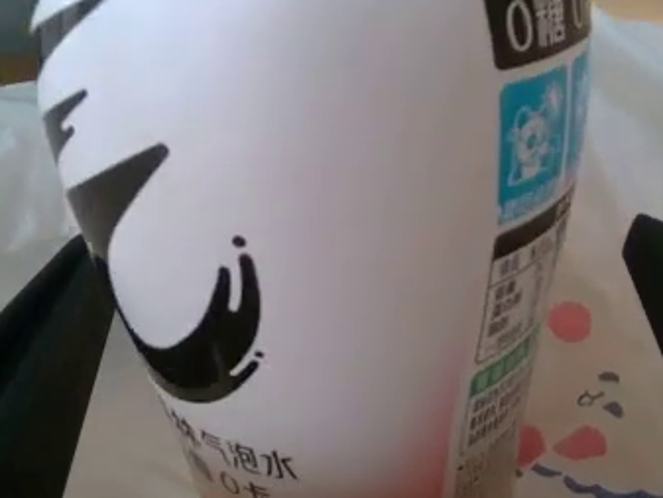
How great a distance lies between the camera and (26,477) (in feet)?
0.256

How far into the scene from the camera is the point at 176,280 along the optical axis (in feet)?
0.210

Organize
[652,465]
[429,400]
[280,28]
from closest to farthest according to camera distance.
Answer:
[280,28]
[429,400]
[652,465]

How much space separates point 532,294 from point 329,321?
0.027 meters

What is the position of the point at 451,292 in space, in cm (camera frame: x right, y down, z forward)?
(1.2, 0.5, 6.5)

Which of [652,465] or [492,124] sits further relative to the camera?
[652,465]

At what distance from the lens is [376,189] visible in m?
0.057

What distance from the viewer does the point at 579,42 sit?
0.064 metres

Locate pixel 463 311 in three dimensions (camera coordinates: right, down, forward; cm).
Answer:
(1.4, 0.7, 6.8)

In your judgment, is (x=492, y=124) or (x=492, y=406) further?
(x=492, y=406)

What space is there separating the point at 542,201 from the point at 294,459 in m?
0.041

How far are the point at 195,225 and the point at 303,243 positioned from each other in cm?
1.0

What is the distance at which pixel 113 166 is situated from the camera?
61 mm

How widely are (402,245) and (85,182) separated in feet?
0.107

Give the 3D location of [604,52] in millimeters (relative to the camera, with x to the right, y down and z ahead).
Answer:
(63, -45, 147)

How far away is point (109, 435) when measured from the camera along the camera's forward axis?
0.177m

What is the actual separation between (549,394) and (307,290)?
0.159 metres

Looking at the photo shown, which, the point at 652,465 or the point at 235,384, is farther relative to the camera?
the point at 652,465

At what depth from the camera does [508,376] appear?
0.264 feet

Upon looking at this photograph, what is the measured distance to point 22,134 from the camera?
0.118 meters

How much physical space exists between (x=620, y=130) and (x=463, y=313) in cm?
10.0

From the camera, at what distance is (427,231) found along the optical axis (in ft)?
0.198

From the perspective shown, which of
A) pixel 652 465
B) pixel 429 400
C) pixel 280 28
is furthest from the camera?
pixel 652 465
